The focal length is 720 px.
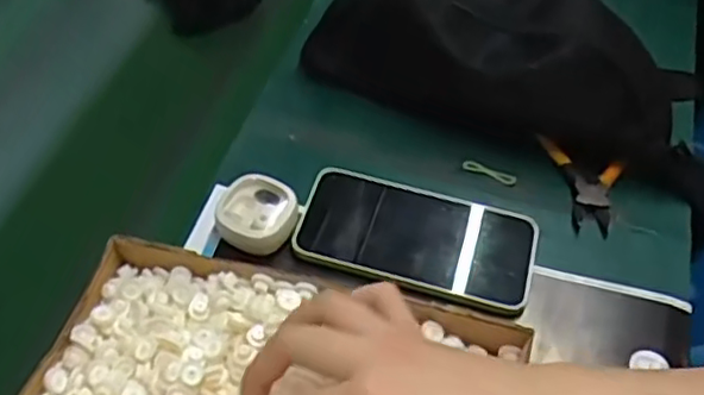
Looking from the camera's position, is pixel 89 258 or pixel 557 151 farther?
pixel 89 258

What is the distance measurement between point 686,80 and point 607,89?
0.114 meters

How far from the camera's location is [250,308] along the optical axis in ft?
1.334

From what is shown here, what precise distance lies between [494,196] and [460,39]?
0.115m

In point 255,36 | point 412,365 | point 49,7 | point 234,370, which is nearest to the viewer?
point 412,365

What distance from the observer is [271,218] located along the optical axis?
471mm

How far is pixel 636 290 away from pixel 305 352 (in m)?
0.251

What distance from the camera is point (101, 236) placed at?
0.752m

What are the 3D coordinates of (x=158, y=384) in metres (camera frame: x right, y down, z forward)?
(-0.104, 0.100, 0.385)

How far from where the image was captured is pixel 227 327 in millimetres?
407

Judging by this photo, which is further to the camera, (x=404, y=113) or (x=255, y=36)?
(x=255, y=36)

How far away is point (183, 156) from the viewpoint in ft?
2.466

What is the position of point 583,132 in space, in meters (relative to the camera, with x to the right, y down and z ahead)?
(0.169, -0.047, 0.525)

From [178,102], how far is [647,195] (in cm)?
43.9

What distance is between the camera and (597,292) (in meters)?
0.478

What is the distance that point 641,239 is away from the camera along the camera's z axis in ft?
1.666

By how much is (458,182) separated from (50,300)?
1.493 feet

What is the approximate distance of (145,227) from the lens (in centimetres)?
76.8

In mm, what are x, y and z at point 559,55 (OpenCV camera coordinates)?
(144, -98, 497)

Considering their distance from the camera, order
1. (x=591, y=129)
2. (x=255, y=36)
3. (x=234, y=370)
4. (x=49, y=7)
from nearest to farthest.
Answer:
(x=234, y=370) → (x=591, y=129) → (x=255, y=36) → (x=49, y=7)

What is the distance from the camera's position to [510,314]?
1.529 feet

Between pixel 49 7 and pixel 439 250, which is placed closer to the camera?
pixel 439 250
